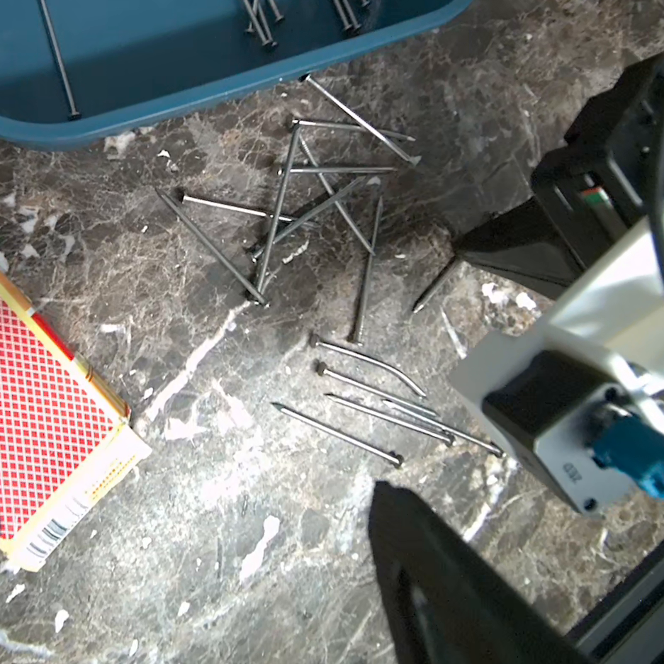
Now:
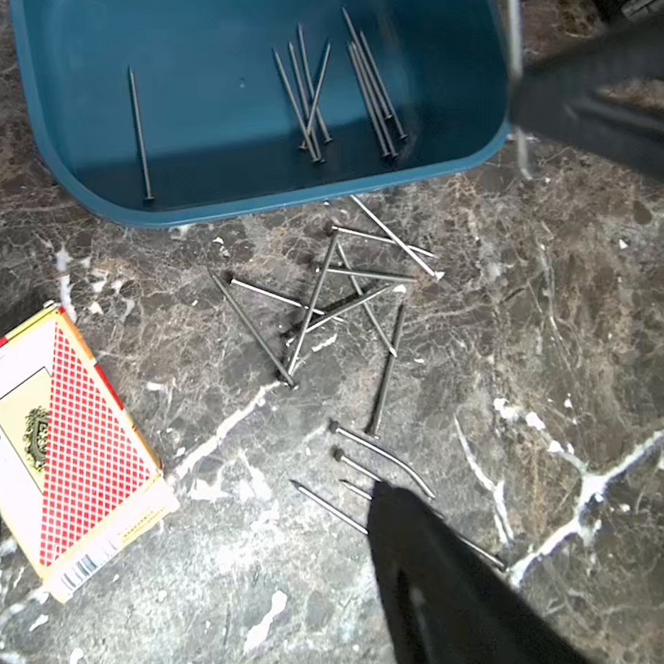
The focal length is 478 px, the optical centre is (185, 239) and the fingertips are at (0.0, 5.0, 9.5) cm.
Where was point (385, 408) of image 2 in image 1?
[367, 312]
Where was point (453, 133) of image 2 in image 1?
out of view
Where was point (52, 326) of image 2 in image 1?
out of view
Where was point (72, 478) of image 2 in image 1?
[25, 443]
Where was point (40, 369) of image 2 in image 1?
out of view
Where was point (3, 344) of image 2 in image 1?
out of view
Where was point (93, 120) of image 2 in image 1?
out of view
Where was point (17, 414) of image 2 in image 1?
out of view
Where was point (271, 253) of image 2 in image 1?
[226, 160]
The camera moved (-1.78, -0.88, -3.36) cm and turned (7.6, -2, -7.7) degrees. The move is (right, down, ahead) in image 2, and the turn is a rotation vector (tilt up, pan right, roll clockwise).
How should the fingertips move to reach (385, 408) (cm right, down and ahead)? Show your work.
In image 1: (367, 312)
Lens distortion: small
Corrected for the turn = (367, 312) rotated by (-7.6, 2, 7.7) degrees = (376, 406)
Shift in x = 376 − 385 = -9 px, too small to triangulate
Depth by eye ≈ 27.2 cm
Right of the camera ≈ 11.5 cm
Down from the camera ≈ 9.0 cm
From the fingertips = (right, down, depth) − fingertips = (11.5, 9.0, 27.2) − (0.0, 5.0, 9.5) = (11.5, 4.0, 17.7) cm
Between the fingers? no
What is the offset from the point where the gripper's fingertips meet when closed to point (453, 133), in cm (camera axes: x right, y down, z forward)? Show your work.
In image 1: out of view, so can't triangulate
Depth by eye ≈ 27.3 cm
Right of the camera ≈ 15.4 cm
Down from the camera ≈ -5.7 cm
From the fingertips = (right, down, depth) − fingertips = (15.4, -5.7, 27.3) − (0.0, 5.0, 9.5) = (15.4, -10.7, 17.8) cm
Between the fingers? no
